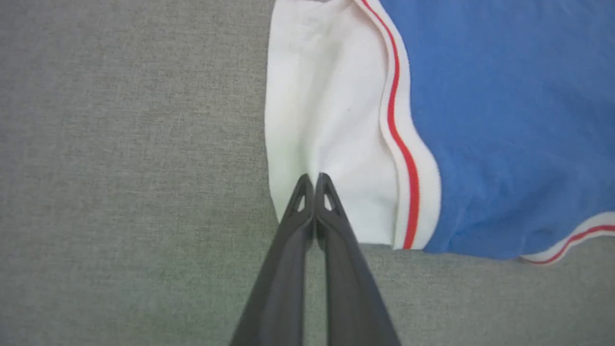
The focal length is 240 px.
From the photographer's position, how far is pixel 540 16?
174mm

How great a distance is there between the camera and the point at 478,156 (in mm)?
141

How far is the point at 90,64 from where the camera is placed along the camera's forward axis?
0.128 metres

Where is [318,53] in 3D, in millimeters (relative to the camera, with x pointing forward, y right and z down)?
(139, 7, -66)

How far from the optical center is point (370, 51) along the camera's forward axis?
0.137 metres

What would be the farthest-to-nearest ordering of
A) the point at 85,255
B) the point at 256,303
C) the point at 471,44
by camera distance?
1. the point at 471,44
2. the point at 85,255
3. the point at 256,303

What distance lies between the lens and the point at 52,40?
13.1 cm

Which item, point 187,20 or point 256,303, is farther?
point 187,20

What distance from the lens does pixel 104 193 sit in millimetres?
114

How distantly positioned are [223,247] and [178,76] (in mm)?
97

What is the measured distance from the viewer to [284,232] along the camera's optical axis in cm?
7.4

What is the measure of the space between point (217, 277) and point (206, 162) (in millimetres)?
58

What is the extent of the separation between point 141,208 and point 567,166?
25.1 centimetres

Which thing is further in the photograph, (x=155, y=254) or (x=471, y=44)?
(x=471, y=44)

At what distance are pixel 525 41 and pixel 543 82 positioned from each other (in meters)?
0.034

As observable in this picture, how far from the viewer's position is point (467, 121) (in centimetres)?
14.7

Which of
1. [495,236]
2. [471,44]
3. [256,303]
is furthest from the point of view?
[471,44]

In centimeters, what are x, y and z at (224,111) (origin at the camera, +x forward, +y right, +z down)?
(12.9, -4.5, -2.9)

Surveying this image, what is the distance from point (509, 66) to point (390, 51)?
0.096 m

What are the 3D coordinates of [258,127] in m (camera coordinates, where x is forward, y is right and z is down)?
(0.129, -0.026, -0.021)

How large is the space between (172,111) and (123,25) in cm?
6.9

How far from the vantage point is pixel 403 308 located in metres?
0.124

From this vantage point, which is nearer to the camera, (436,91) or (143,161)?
(143,161)
